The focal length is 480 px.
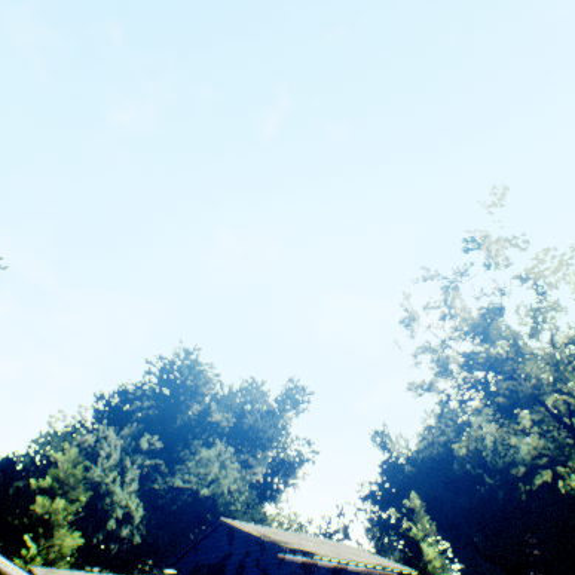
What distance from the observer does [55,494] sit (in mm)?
35643

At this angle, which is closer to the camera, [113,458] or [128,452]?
[113,458]

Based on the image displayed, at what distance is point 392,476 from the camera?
72851 millimetres

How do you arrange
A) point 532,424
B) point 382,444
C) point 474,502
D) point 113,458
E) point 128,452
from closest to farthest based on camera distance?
point 532,424 < point 113,458 < point 128,452 < point 474,502 < point 382,444

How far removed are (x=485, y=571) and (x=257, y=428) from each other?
50.8 metres

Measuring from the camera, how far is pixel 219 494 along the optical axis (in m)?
39.9

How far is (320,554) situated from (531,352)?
51.6 ft

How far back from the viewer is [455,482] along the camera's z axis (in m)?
67.7

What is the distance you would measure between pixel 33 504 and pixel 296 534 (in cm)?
1793

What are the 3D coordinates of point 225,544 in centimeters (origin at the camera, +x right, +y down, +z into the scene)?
(-364, 1569, 3039)

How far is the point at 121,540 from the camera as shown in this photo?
131 feet

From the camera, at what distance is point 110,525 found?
128 feet

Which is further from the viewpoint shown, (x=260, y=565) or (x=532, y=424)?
(x=532, y=424)

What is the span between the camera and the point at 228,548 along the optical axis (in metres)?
30.0

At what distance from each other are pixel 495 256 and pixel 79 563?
42.4m

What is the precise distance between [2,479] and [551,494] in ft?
211

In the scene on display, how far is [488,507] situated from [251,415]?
35774mm

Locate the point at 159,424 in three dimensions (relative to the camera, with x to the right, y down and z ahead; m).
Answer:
(-12.00, 13.08, 47.51)

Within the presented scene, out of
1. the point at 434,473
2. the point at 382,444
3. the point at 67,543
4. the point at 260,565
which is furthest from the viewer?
the point at 382,444

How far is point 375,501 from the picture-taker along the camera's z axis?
78.8m

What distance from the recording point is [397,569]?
3030 cm

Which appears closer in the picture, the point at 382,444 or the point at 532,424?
the point at 532,424

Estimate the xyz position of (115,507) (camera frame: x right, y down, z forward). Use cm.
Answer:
(-1374, 1780, 4081)
